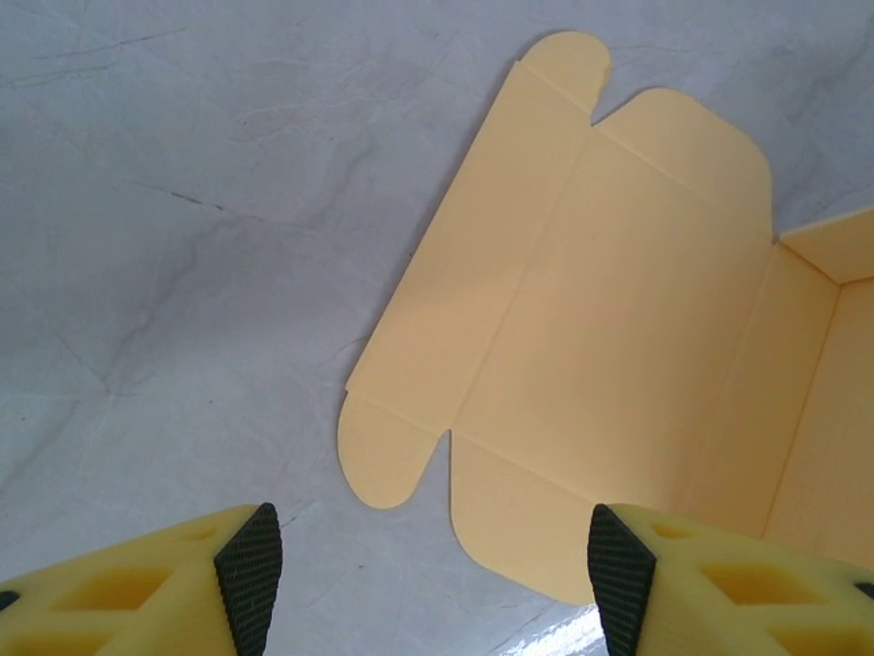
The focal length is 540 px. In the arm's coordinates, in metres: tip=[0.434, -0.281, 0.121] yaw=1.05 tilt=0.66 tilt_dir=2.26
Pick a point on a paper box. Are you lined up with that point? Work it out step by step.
Paper box: at (608, 328)
Going straight down, the gripper lands at: (358, 474)
Gap right in the picture ~ 0.099 m
Gap up in the picture ~ 0.053 m
Picture right, in the arm's axes = (cos(yaw), sin(yaw)) = (cos(1.05), sin(1.05)) = (0.498, 0.867)
Picture up, in the arm's axes = (-sin(yaw), cos(yaw)) = (-0.867, 0.498)
Move = gap right * picture right + gap up * picture up = 0.099 * (0.498, 0.867) + 0.053 * (-0.867, 0.498) = (0.003, 0.112) m
New position = tip + move = (0.434, -0.281) + (0.003, 0.112) = (0.437, -0.169) m
Length of the move = sqrt(0.003**2 + 0.112**2) = 0.112 m
Lined up (within 0.02 m)? 0.112 >= 0.02, so no
